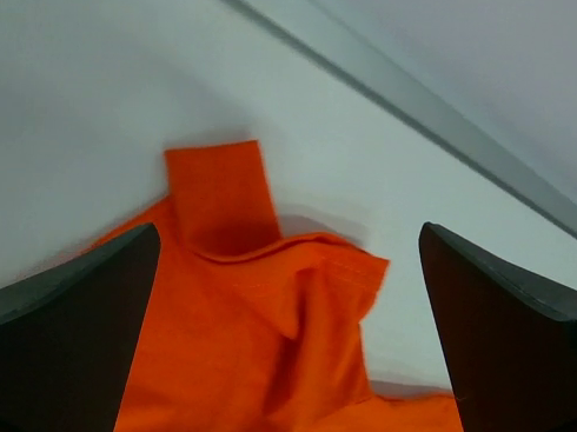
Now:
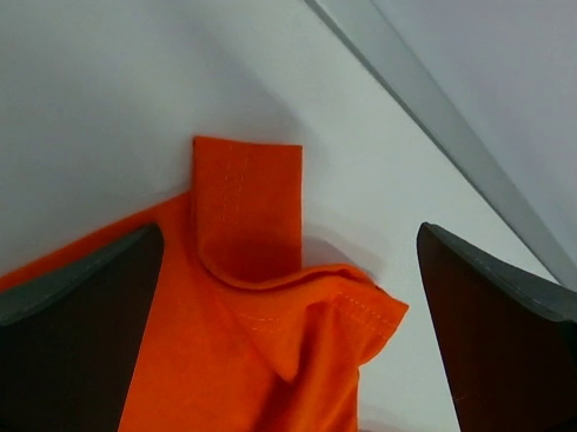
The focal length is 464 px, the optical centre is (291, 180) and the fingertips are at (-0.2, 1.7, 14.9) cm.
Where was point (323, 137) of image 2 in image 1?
[285, 129]
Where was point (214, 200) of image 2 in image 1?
[191, 198]
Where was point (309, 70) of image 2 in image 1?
[259, 76]
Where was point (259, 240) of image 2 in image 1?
[238, 222]
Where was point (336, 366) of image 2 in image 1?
[334, 322]
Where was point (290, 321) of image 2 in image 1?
[278, 286]
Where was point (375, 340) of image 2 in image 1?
[365, 296]
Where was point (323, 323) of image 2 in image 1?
[313, 286]
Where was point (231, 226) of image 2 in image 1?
[210, 215]
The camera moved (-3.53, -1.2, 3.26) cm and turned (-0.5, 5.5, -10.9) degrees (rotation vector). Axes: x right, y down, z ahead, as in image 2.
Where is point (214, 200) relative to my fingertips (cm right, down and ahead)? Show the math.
Same point in image 1: (191, 198)
Lens distortion: small
Corrected for the turn = (191, 198) rotated by (0.5, -5.5, 10.9) degrees = (142, 170)
Disparity in x = 142 - 214 = -72 px
Pixels from centre = 142 - 291 = -149 px
Depth = (focal length × move right - pixels from centre × move ahead) / disparity = (464 × (-3.53) - (-149) × 3.26) / (-72) = (-1637.92 - (-485.74)) / (-72) = -1152.18 / (-72) = 16.0 cm
Right of the camera = (x - centre x) × depth / focal length = (214 - 291) × 16.0 / 464 = -2.7 cm
Down from the camera = (y - centre y) × depth / focal length = (200 - 180) × 16.0 / 464 = 0.7 cm
From the fingertips = (right, down, depth) - fingertips = (-2.7, 0.7, 16.0) - (-0.2, 1.7, 14.9) = (-2.5, -1.0, 1.1) cm
Between the fingers? maybe
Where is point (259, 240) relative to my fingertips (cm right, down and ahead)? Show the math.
Same point in image 1: (238, 222)
Lens distortion: small
Corrected for the turn = (238, 222) rotated by (0.5, -5.5, 10.9) degrees = (186, 203)
Disparity in x = 186 - 259 = -73 px
Pixels from centre = 186 - 291 = -105 px
Depth = (focal length × move right - pixels from centre × move ahead) / disparity = (464 × (-3.53) - (-105) × 3.26) / (-73) = (-1637.92 - (-342.3)) / (-73) = -1295.62 / (-73) = 17.7 cm
Right of the camera = (x - centre x) × depth / focal length = (259 - 291) × 17.7 / 464 = -1.2 cm
Down from the camera = (y - centre y) × depth / focal length = (240 - 180) × 17.7 / 464 = 2.3 cm
From the fingertips = (right, down, depth) - fingertips = (-1.2, 2.3, 17.7) - (-0.2, 1.7, 14.9) = (-1.0, 0.6, 2.8) cm
Between the fingers? no
